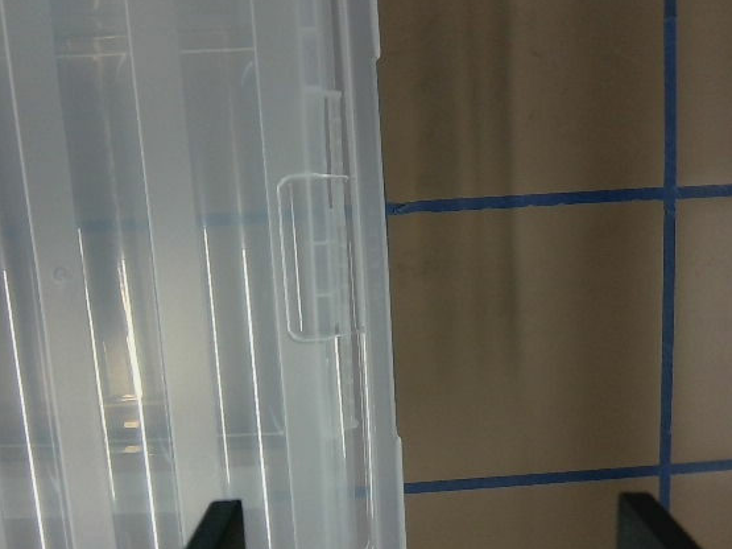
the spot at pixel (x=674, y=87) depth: 49 centimeters.
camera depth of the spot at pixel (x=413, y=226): 50 centimeters.
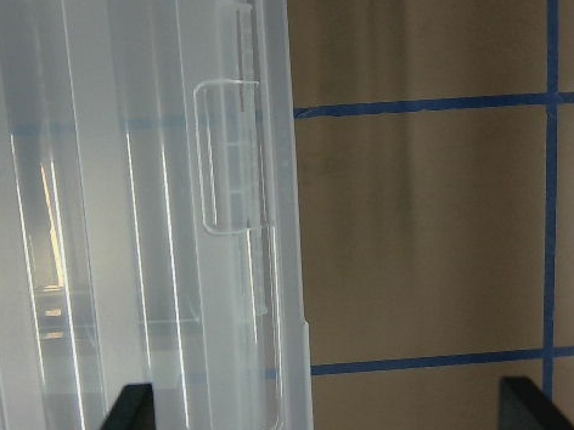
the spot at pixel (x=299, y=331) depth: 34 centimeters.
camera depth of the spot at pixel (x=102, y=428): 12 centimeters.
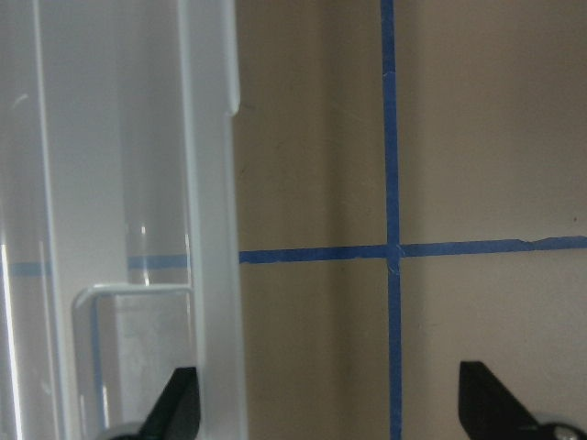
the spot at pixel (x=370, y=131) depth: 33 centimeters.
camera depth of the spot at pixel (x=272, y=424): 34 centimeters.
